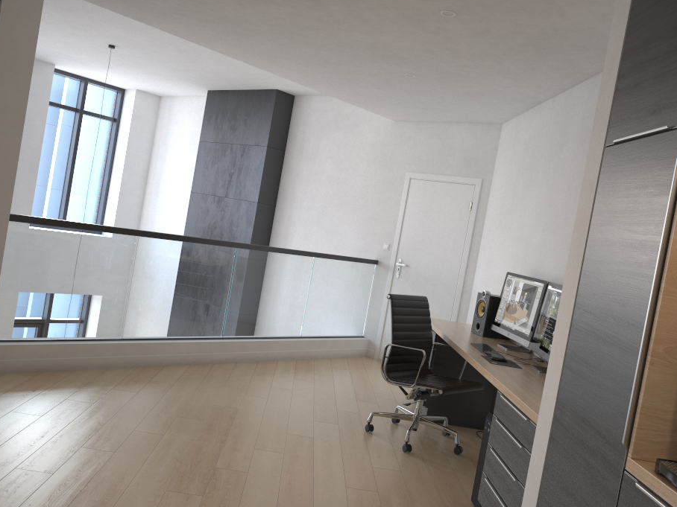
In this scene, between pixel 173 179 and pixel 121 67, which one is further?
pixel 173 179

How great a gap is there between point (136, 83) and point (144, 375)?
6.22 metres

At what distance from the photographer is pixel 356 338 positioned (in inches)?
292

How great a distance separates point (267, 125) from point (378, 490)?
5824 mm

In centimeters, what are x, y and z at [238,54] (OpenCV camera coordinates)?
(-85, -170, 565)

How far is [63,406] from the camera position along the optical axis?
163 inches

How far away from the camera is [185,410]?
4.48m

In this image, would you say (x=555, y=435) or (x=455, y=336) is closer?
(x=555, y=435)

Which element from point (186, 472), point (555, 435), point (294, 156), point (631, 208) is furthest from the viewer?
point (294, 156)

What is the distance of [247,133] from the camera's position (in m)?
8.81

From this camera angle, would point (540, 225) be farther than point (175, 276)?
No

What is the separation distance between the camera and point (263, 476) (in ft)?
11.8

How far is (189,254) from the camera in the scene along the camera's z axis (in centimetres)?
569

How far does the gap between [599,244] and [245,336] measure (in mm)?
4298

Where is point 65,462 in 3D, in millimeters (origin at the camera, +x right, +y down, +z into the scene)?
(-1363, 1049, 3339)

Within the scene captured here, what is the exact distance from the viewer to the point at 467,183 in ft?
22.3

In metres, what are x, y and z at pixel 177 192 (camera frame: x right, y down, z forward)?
(-2.51, -0.95, 10.35)

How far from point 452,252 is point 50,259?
386 cm

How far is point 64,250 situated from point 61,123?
6.17 m

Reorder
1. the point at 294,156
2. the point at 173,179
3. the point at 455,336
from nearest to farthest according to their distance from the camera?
the point at 455,336 < the point at 294,156 < the point at 173,179

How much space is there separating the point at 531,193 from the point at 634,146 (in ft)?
9.85

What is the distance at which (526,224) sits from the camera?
5322mm

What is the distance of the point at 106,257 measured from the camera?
5143 mm
